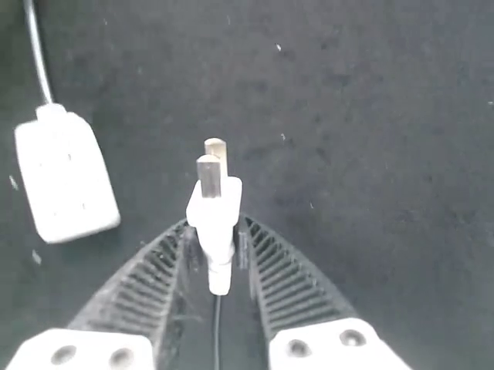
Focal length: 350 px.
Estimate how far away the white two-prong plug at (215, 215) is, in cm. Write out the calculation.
Physical size ≈ 1.7 cm
Opposite edges: (186, 212), (238, 219)
Apparent size = sqrt((238 - 186)^2 + (219 - 212)^2) = 52 px
Depth = focal length * physical size / apparent size = 350 * 1.7 / 52 = 11.4 cm
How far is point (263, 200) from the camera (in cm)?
17.6
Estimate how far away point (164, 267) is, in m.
0.10
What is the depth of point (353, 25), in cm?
18.9
